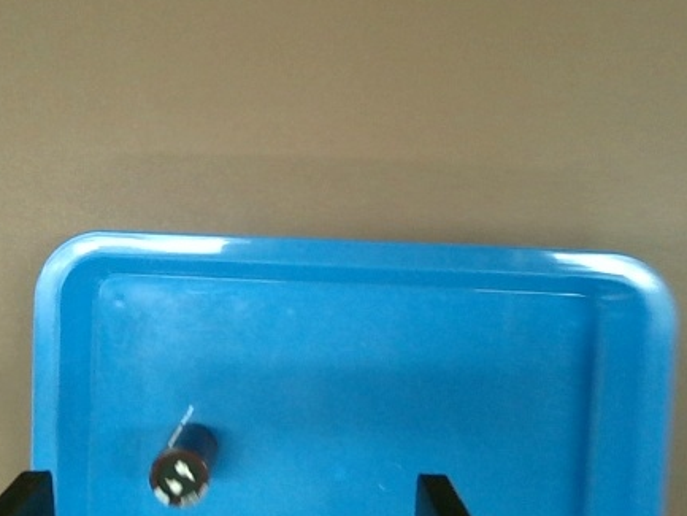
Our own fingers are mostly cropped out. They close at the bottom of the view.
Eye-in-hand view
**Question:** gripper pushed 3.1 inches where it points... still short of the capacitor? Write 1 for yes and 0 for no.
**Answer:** 1

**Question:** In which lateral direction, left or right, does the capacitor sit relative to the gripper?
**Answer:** left

